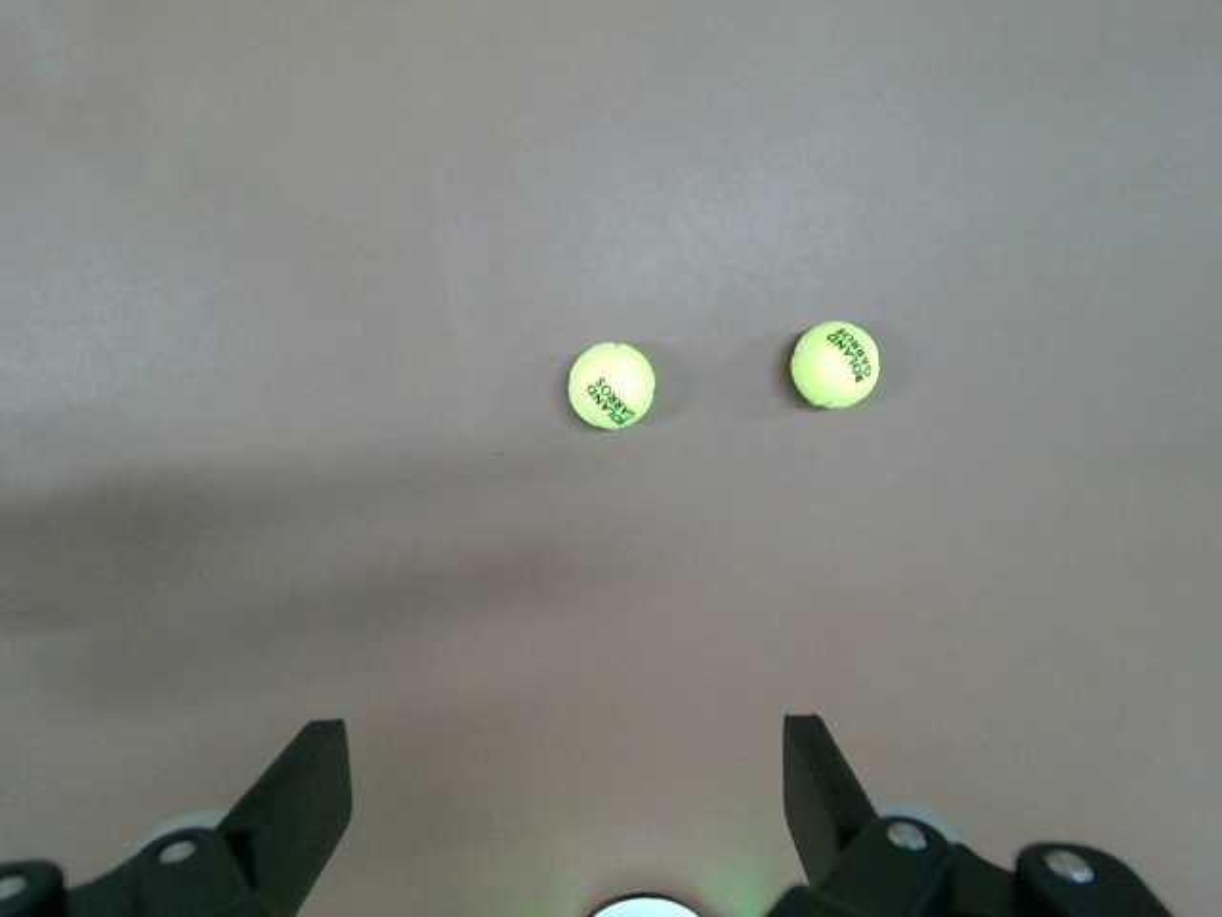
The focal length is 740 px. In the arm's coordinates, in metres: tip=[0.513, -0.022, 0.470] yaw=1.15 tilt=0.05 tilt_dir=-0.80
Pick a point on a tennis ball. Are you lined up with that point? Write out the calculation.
Tennis ball: at (613, 373)
Going straight down, the gripper lands at: (607, 440)
Gap right in the picture ≈ 0.007 m
Gap up in the picture ≈ 0.059 m
Picture right, in the arm's axes = (cos(yaw), sin(yaw)) = (cos(1.15), sin(1.15)) = (0.408, 0.913)
Picture up, in the arm's axes = (-sin(yaw), cos(yaw)) = (-0.913, 0.408)
Move = gap right × picture right + gap up × picture up = 0.007 × (0.408, 0.913) + 0.059 × (-0.913, 0.408) = (-0.051, 0.030) m
Goal = tip + move = (0.513, -0.022) + (-0.051, 0.030) = (0.462, 0.008) m
Distance to move = √((-0.051)² + 0.030²) = 0.059 m
Lined up (within 0.02 m)? 0.059 ≥ 0.02, so no
